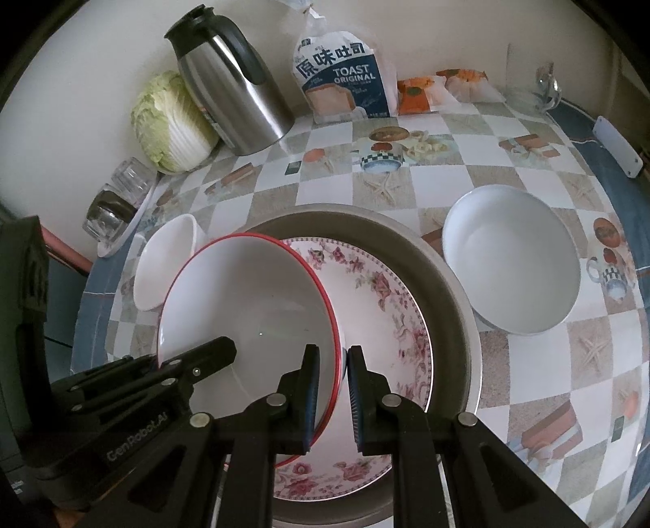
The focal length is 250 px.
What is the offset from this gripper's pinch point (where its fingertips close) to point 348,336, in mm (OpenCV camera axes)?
(12, -1, 40)

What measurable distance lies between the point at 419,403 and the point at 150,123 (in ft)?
1.64

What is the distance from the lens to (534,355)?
0.15m

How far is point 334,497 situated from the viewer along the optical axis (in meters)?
0.11

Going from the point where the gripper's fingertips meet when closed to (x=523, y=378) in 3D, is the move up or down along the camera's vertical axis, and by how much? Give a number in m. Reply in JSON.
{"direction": "down", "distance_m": 0.037}

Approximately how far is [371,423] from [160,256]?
314mm

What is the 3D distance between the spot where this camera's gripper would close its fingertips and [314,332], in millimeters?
24

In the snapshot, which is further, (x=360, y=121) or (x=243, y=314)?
(x=360, y=121)

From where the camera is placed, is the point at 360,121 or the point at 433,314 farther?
the point at 360,121

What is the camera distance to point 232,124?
1.000 ft

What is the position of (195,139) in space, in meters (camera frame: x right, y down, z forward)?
(-0.237, -0.259, 0.338)

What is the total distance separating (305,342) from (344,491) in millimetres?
97

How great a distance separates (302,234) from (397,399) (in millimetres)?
140

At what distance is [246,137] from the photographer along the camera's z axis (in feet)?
1.09

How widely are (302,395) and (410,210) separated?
0.674 feet

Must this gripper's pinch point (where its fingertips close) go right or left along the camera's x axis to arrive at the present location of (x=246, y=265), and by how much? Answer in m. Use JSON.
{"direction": "left", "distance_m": 0.050}

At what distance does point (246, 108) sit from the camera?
28.9 cm

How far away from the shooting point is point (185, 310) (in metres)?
0.14

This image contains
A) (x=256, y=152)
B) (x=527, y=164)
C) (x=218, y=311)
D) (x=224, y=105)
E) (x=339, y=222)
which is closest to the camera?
(x=218, y=311)

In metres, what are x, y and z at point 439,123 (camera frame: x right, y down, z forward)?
(0.152, -0.225, 0.266)

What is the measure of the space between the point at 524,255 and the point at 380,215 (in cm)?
12.3

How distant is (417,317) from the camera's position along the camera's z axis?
138 mm

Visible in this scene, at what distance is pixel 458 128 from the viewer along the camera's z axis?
25.4 centimetres

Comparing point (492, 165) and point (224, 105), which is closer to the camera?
point (492, 165)

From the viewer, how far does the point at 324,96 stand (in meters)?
0.28

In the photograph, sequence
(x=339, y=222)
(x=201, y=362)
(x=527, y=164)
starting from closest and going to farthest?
1. (x=201, y=362)
2. (x=339, y=222)
3. (x=527, y=164)

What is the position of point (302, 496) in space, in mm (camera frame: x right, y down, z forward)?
(-16, 129, 112)
